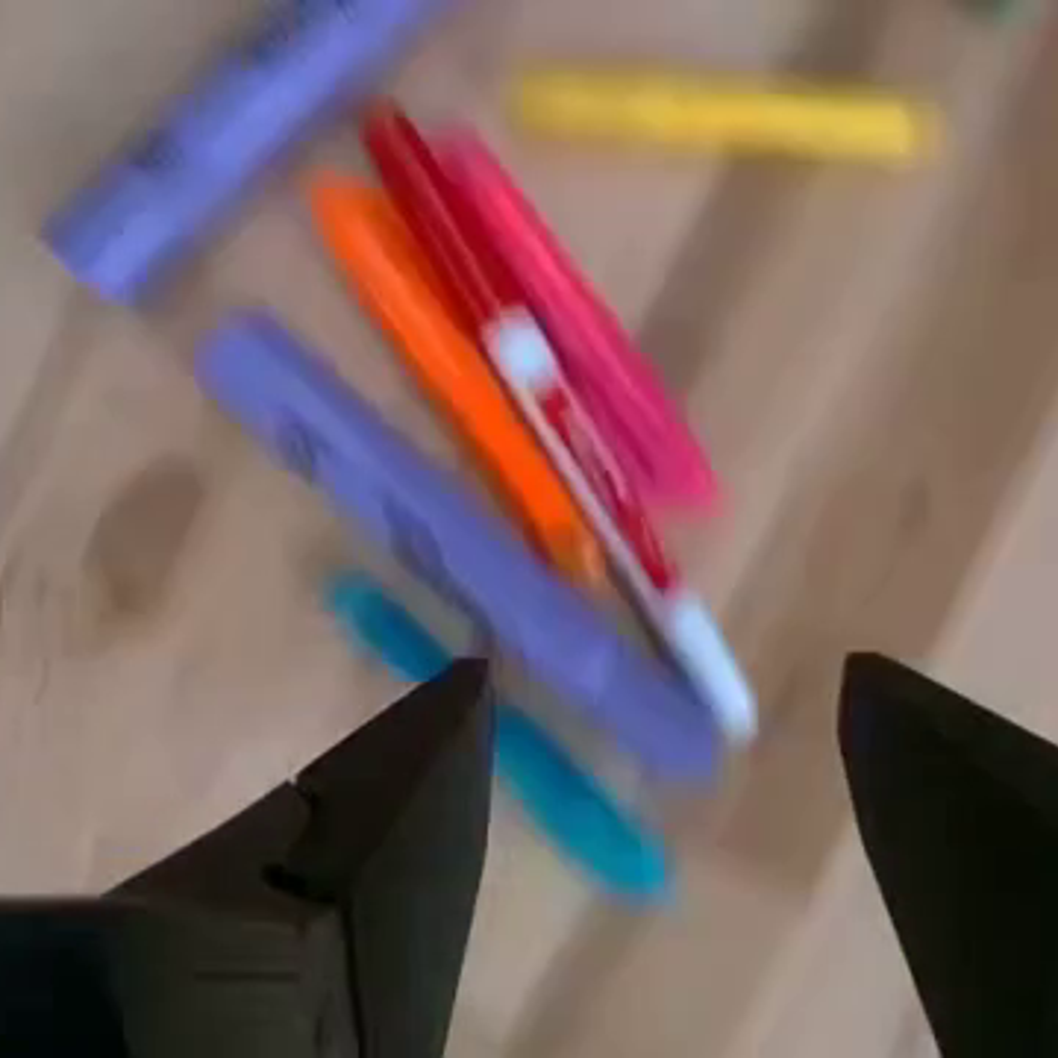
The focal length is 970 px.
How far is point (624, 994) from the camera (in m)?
0.190
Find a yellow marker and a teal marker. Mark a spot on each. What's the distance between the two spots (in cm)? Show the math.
Yellow marker: pixel (853, 121), depth: about 19.0 cm
Teal marker: pixel (601, 836), depth: about 18.4 cm
Offset in the image plane: about 14.8 cm
Depth offset = 19.0 - 18.4 = 0.6 cm
Distance = sqrt(offset in the image plane^2 + depth offset^2) = sqrt(14.8^2 + 0.6^2) = 14.8 cm
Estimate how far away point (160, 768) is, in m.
0.178
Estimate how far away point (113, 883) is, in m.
0.178
